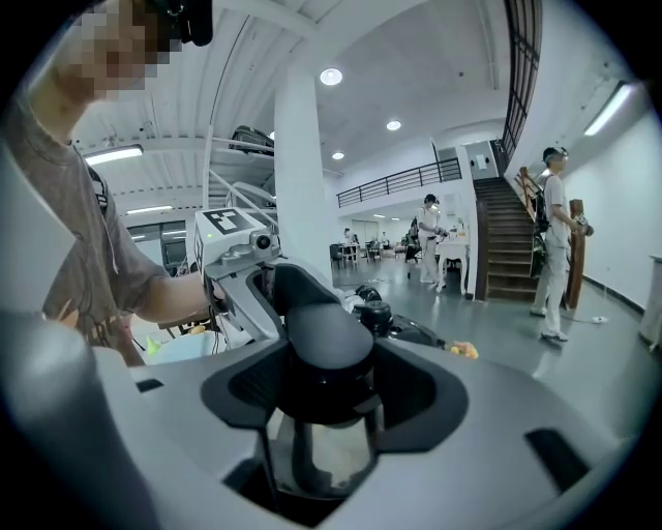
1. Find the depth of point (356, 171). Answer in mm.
~6888 millimeters.
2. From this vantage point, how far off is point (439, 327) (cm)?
~132.1 centimeters.
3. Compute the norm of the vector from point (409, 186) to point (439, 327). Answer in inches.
~233.8 inches.
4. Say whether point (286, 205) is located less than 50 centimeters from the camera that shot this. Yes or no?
No.
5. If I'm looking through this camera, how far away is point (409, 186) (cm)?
~553.7 centimeters.
